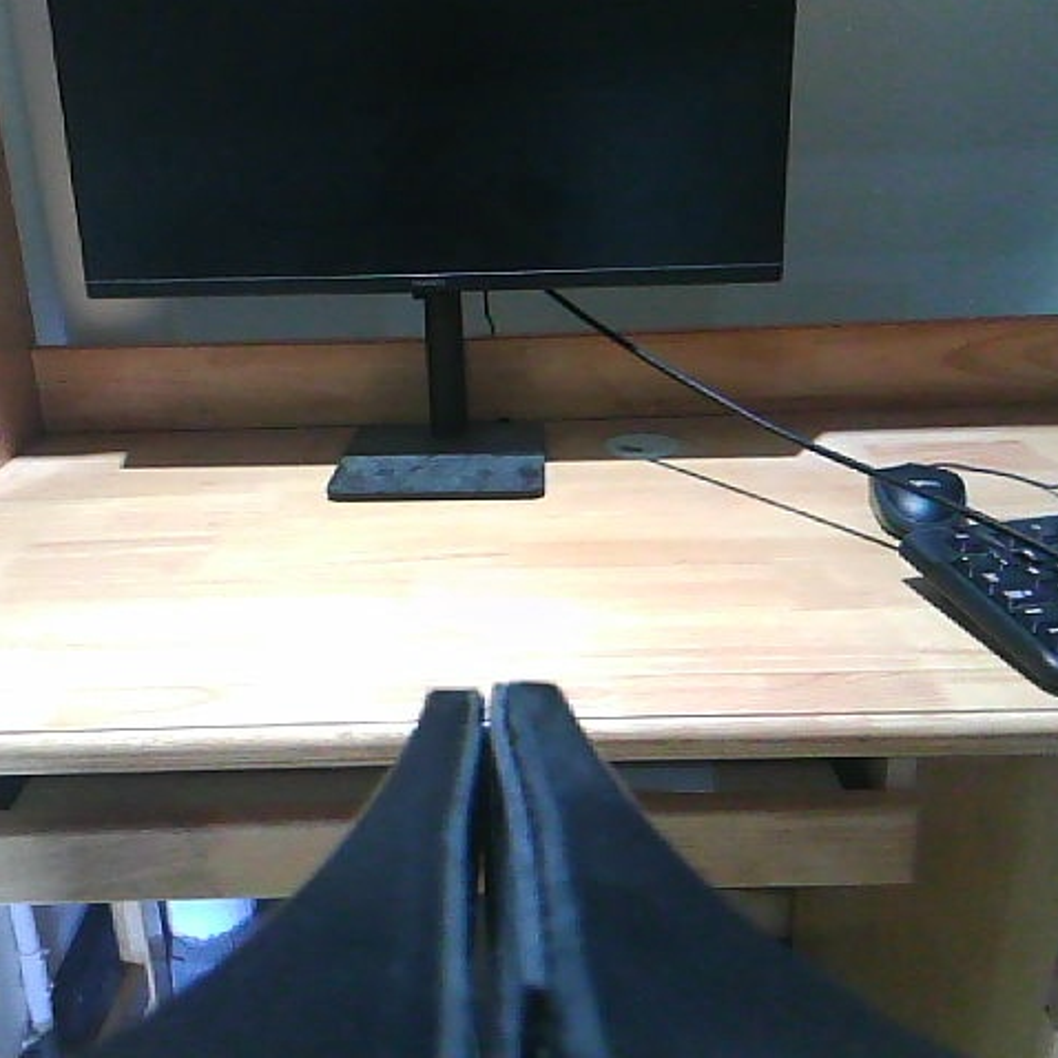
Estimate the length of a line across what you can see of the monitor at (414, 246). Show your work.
Actual span ~ 56.0 cm
Opposite edges: (80, 246), (782, 246)
Apparent span = 782 - 80 = 702 px
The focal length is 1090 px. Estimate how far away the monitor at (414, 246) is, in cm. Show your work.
Depth = focal length * actual span / apparent span = 1090 * 56.0 / 702 = 87.0 cm
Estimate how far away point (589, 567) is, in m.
0.754
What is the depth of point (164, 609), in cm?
69.4
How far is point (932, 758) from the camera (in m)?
0.601
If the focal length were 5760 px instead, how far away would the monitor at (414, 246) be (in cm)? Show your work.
Depth = focal length * actual span / apparent span = 5760 * 56.0 / 702 = 459.5 cm
